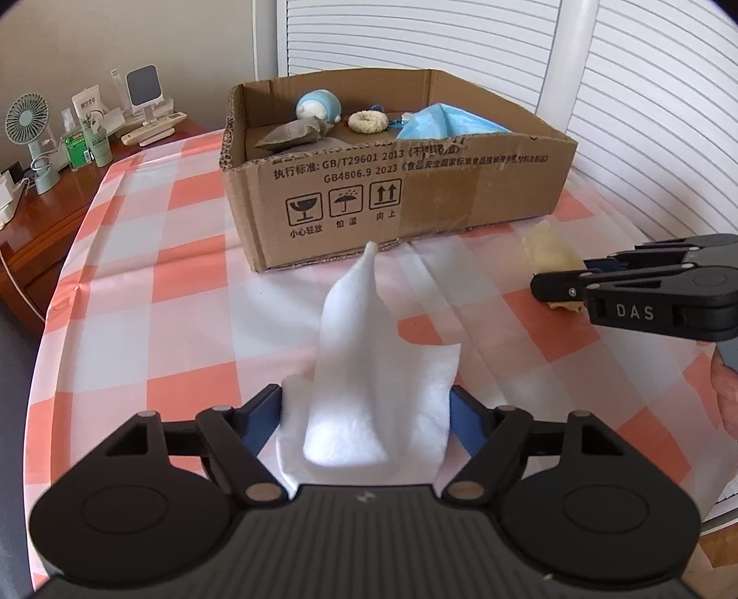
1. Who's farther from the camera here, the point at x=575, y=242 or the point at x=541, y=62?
point at x=541, y=62
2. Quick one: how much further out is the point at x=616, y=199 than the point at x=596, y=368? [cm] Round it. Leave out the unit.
19
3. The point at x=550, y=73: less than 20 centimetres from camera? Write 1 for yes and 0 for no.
0
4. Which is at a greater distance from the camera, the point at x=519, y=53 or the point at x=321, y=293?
point at x=519, y=53
